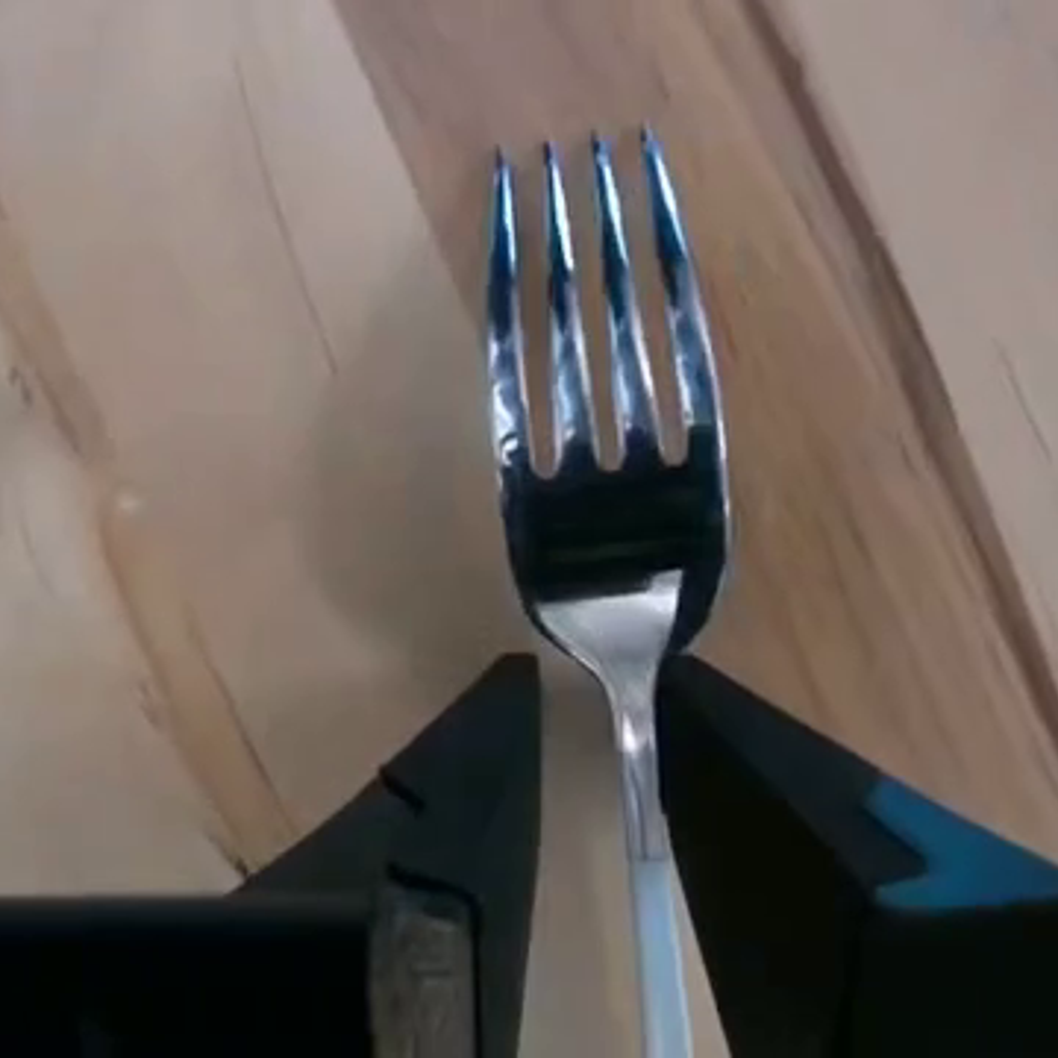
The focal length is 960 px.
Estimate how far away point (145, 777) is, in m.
0.10
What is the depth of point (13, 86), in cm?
9.4
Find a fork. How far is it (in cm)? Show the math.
Pixel: (612, 527)
Endpoints: (528, 609), (718, 585)
Apparent size = √((718 − 528)² + (609 − 585)²) = 192 px
Real size ≈ 1.7 cm
Depth = focal length × real size ÷ apparent size = 960 × 1.7 ÷ 192 = 8.5 cm
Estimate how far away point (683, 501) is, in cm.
8.5
